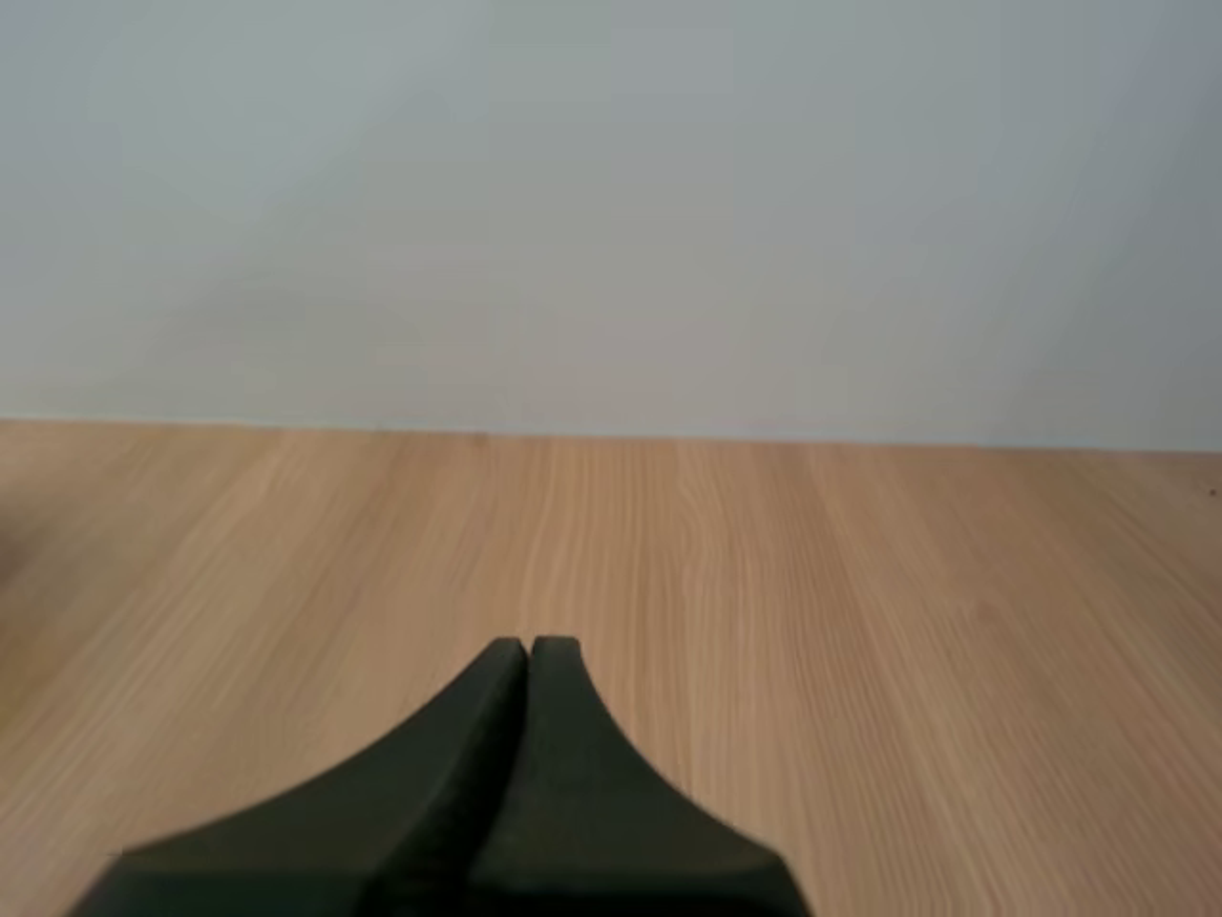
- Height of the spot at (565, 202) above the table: 5.9 inches
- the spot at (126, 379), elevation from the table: 1.3 inches
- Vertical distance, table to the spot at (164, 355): 2.0 inches
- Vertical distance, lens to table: 9.1 inches
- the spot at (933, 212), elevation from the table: 5.9 inches
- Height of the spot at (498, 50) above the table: 9.0 inches
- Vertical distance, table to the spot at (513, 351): 2.3 inches
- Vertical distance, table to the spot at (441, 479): 0.0 inches
